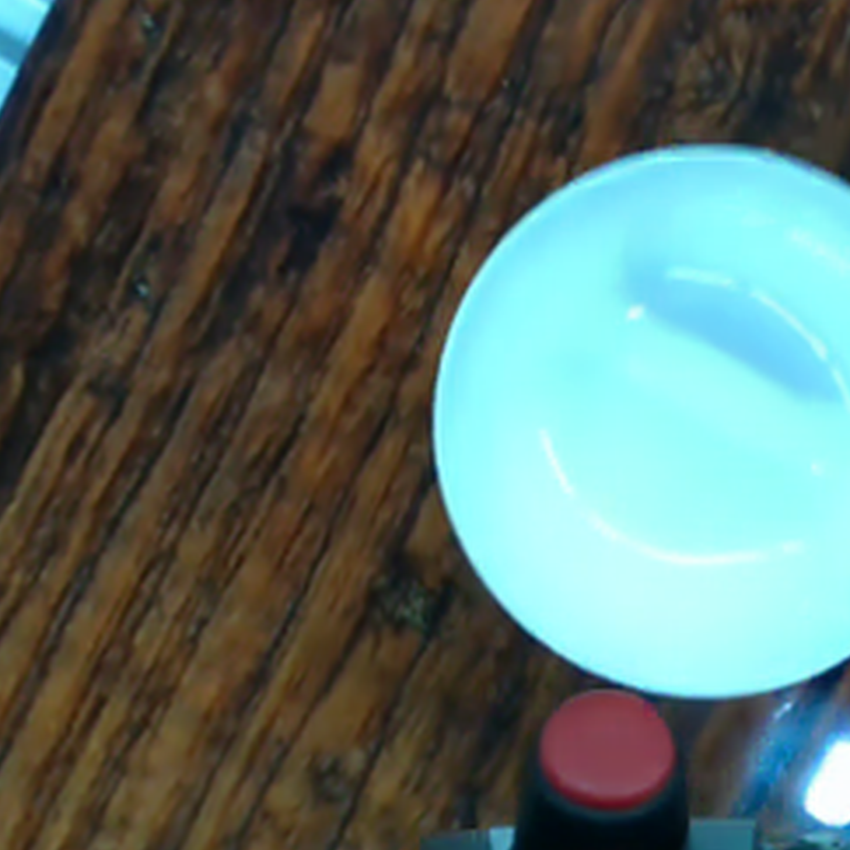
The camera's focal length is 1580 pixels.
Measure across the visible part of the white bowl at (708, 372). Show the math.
True size ~ 15.7 cm
Edge pixels: (706, 148), (706, 694)
Size in pixels = 694 - 148 = 546 px
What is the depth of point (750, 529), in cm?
51.0
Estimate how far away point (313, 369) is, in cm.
51.4
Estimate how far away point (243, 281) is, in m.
0.512
